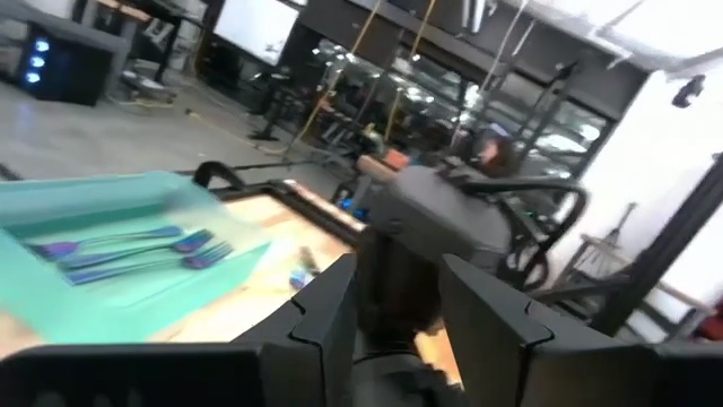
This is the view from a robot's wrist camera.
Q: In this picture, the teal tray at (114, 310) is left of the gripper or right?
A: Left
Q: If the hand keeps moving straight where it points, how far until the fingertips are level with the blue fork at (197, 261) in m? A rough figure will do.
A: 0.31 m
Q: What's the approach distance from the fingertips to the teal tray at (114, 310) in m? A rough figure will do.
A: 0.13 m
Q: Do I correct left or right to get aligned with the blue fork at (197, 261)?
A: Left
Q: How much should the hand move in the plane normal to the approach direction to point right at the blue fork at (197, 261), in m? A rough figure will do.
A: 0.22 m left and 0.17 m down
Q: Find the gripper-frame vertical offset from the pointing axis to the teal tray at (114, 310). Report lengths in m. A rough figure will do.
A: 0.11 m down
